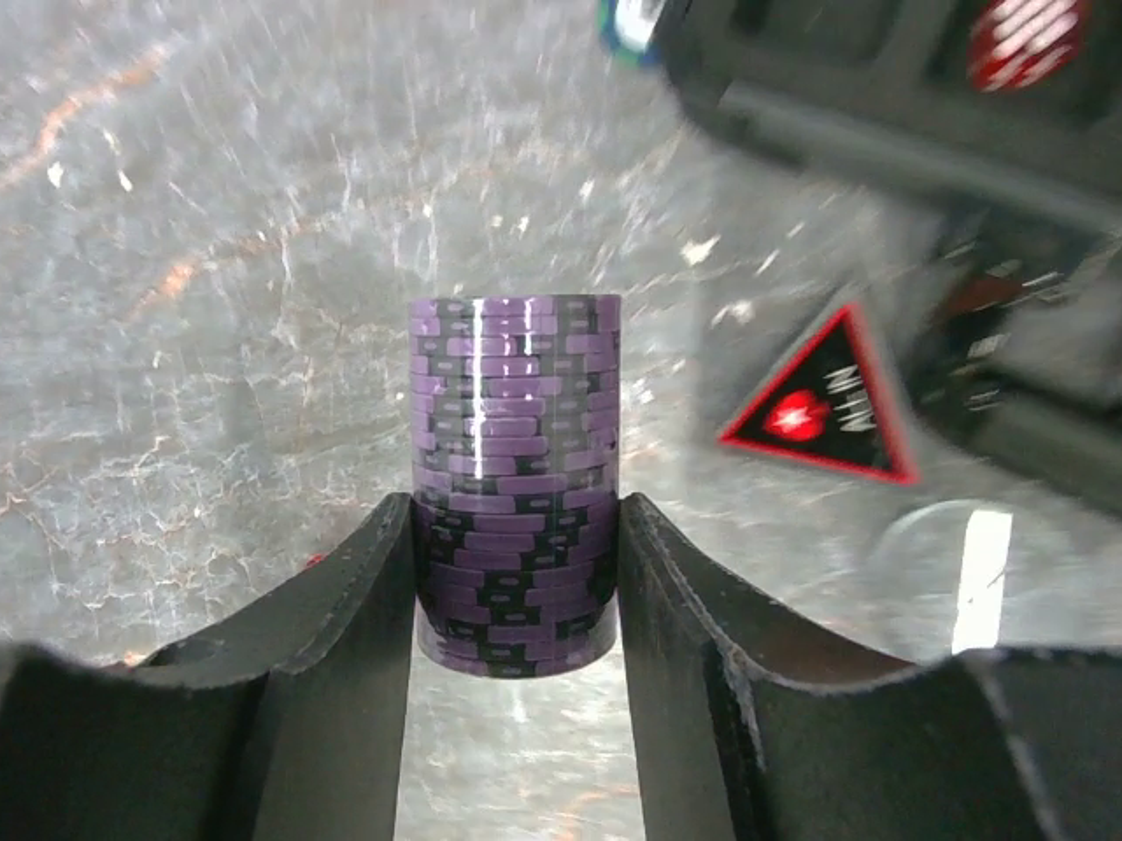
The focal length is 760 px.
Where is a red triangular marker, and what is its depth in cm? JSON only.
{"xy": [817, 419], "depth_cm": 23.4}
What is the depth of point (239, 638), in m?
0.08
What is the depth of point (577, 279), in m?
0.27
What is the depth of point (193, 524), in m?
0.34
